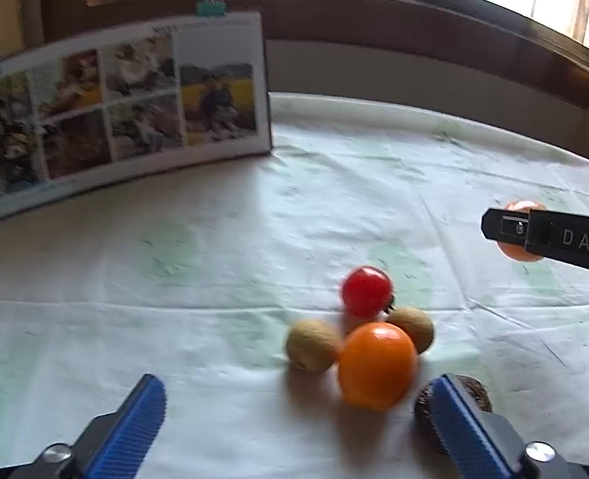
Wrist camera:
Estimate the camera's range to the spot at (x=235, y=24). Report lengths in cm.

29

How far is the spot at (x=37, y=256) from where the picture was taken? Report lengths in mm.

220

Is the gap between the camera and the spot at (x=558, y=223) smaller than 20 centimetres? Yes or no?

Yes

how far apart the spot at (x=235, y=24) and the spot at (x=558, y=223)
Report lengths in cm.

30

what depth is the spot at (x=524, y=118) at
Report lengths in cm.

70

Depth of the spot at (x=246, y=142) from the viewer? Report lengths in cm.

33

